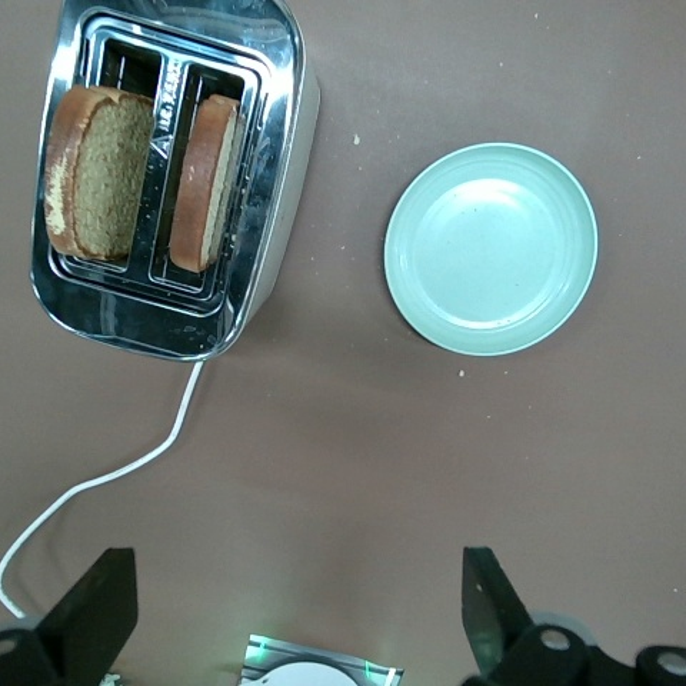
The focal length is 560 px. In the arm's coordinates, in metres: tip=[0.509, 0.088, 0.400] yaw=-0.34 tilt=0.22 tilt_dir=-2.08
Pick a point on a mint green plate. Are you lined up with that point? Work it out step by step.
Mint green plate: pixel (492, 239)
Going straight down, the gripper lands at: (340, 286)
Offset right in the picture ≈ 0.147 m
Offset up in the picture ≈ 0.046 m
Picture right, in the arm's axes = (cos(yaw), sin(yaw)) = (cos(-0.34), sin(-0.34)) = (0.943, -0.333)
Picture up, in the arm's axes = (-sin(yaw), cos(yaw)) = (0.333, 0.943)
Move = offset right × picture right + offset up × picture up = 0.147 × (0.943, -0.333) + 0.046 × (0.333, 0.943) = (0.154, -0.006) m
Goal = tip + move = (0.509, 0.088) + (0.154, -0.006) = (0.663, 0.082) m
Distance to move = √(0.154² + (-0.006)²) = 0.154 m
Lined up (within 0.02 m)? 0.154 ≥ 0.02, so no
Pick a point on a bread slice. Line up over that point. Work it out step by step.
Bread slice: pixel (100, 129)
Going straight down, the gripper lands at: (340, 286)
Offset right in the picture ≈ -0.131 m
Offset up in the picture ≈ 0.137 m
Picture right, in the arm's axes = (cos(yaw), sin(yaw)) = (cos(-0.34), sin(-0.34)) = (0.943, -0.333)
Picture up, in the arm's axes = (-sin(yaw), cos(yaw)) = (0.333, 0.943)
Move = offset right × picture right + offset up × picture up = -0.131 × (0.943, -0.333) + 0.137 × (0.333, 0.943) = (-0.078, 0.173) m
Goal = tip + move = (0.509, 0.088) + (-0.078, 0.173) = (0.431, 0.261) m
Distance to move = √((-0.078)² + 0.173²) = 0.190 m
Lined up already (within 0.02 m)? 0.190 ≥ 0.02, so no
